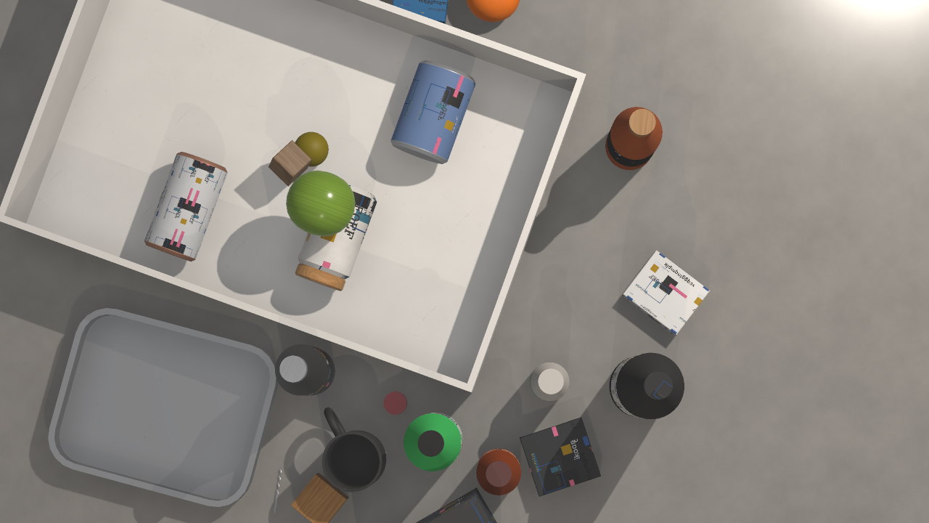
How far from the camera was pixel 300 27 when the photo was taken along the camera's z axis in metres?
2.62

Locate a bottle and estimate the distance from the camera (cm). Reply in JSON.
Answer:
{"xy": [305, 370], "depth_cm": 236.7}

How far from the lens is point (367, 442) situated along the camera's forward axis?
2587 millimetres

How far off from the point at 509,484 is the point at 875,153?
2.020 feet

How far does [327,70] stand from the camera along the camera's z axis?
8.590ft

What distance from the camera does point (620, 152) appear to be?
2.48 meters

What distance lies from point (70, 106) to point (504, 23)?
54.9cm

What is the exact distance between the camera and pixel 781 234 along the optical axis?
2.60 m

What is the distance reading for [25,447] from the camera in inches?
102.26

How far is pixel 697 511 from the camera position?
258.0 centimetres

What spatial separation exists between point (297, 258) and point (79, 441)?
35.0 centimetres

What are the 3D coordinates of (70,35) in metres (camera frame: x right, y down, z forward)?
(-0.470, -0.268, 2.507)

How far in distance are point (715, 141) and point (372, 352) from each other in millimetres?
508

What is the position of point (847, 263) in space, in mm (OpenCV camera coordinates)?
(472, 2, 2596)

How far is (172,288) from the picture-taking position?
2.61m
